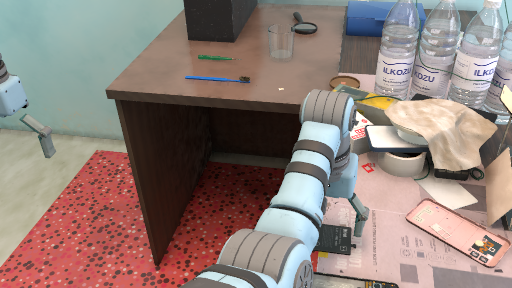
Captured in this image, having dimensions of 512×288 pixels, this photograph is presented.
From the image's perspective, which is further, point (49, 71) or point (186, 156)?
point (49, 71)

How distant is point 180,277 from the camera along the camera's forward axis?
1.637 metres

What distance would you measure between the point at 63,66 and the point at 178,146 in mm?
837

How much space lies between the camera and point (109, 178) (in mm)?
2114

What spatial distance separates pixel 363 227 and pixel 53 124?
83.18 inches

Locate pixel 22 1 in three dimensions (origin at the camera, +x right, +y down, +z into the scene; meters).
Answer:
(-1.048, -0.640, 2.005)

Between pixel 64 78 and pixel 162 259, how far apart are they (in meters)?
1.088

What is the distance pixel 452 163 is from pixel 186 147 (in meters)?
1.212

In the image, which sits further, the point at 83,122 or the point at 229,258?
the point at 83,122

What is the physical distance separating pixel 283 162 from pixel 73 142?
112.2 centimetres

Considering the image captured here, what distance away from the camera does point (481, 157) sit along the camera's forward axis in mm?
938

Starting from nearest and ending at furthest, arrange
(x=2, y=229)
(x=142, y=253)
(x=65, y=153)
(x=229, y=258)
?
(x=229, y=258) → (x=142, y=253) → (x=2, y=229) → (x=65, y=153)

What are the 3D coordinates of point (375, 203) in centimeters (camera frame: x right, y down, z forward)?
(22.3, 11.1, 83.4)

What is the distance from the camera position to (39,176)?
7.027ft

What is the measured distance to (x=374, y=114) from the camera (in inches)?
40.64

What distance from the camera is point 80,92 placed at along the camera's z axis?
2.239m

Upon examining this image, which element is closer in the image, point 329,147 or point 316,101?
point 329,147

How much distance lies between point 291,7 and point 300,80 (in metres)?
0.611

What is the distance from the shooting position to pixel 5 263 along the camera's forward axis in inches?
67.44

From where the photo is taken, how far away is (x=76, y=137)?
240.6cm

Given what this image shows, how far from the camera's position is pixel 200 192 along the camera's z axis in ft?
6.610

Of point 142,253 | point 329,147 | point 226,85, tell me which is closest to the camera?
point 329,147

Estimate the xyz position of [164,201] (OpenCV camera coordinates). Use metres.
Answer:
(-0.343, 0.216, 1.674)
